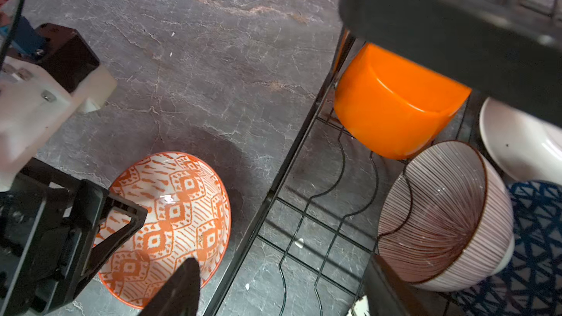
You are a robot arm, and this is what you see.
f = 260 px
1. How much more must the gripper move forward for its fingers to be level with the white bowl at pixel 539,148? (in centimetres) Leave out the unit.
12.7
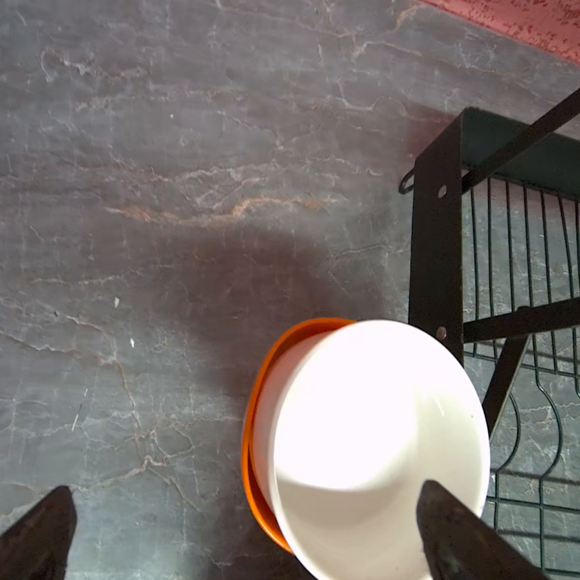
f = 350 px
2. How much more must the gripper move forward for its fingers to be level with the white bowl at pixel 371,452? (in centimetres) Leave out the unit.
6.6
